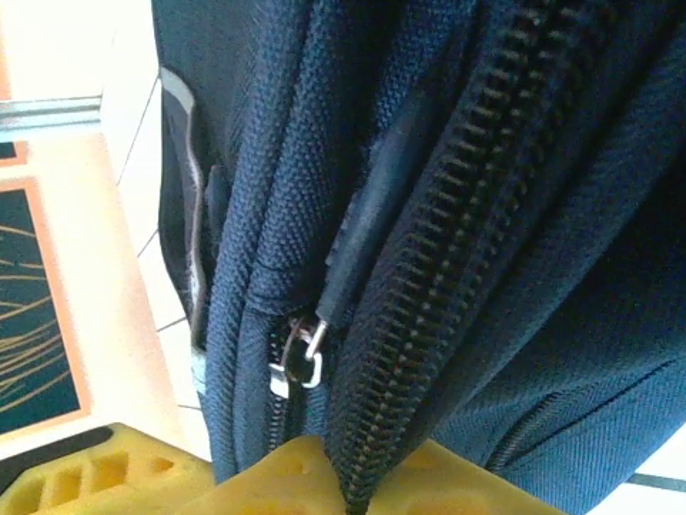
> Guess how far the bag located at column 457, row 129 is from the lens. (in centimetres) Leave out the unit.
5.6
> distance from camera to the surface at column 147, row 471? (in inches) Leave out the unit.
5.6
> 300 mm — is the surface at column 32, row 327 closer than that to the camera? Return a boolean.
False
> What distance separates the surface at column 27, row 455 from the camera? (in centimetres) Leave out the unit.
15.6
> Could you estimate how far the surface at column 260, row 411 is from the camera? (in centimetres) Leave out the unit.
8.9
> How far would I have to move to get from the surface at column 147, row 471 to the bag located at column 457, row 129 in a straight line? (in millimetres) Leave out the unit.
124
